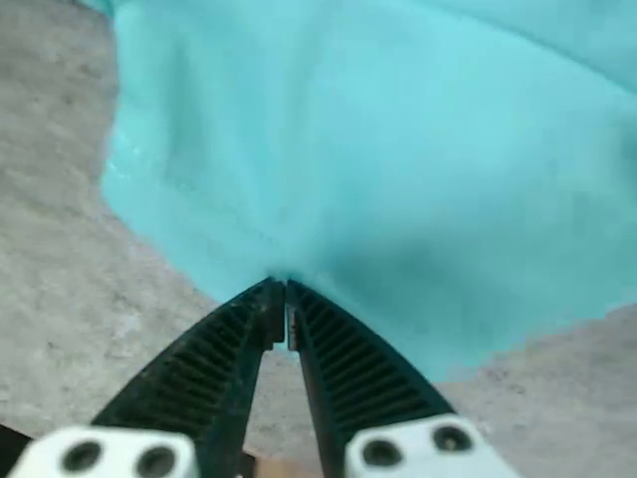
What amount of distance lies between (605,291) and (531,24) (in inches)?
2.95

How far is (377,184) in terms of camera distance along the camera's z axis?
111 millimetres

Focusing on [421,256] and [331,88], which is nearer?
[331,88]

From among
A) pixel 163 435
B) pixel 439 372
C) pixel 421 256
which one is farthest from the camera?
pixel 439 372

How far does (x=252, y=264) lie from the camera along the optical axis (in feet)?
0.41

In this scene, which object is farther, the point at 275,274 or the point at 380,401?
the point at 275,274

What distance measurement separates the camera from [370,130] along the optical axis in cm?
10.4

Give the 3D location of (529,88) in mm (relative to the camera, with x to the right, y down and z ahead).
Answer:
(46, -31, 97)

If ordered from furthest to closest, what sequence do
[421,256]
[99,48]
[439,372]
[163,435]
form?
[439,372] > [421,256] > [99,48] > [163,435]

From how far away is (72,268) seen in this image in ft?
0.42

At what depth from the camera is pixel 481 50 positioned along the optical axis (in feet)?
0.31

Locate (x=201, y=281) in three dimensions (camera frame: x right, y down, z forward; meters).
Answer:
(-0.032, 0.014, 0.129)

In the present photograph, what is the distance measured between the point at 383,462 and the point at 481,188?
66 mm

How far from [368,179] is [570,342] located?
8.0cm

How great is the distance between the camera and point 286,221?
0.383 feet

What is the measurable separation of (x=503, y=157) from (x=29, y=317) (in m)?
0.14

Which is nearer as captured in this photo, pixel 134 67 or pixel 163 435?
pixel 163 435

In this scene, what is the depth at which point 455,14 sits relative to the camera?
0.295 feet

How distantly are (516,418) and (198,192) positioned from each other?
0.418 feet

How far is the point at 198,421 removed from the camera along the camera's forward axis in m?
0.08

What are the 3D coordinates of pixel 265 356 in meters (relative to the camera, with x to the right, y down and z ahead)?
(-0.015, 0.039, 0.143)

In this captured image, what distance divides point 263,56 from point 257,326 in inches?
2.42

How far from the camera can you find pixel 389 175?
109mm
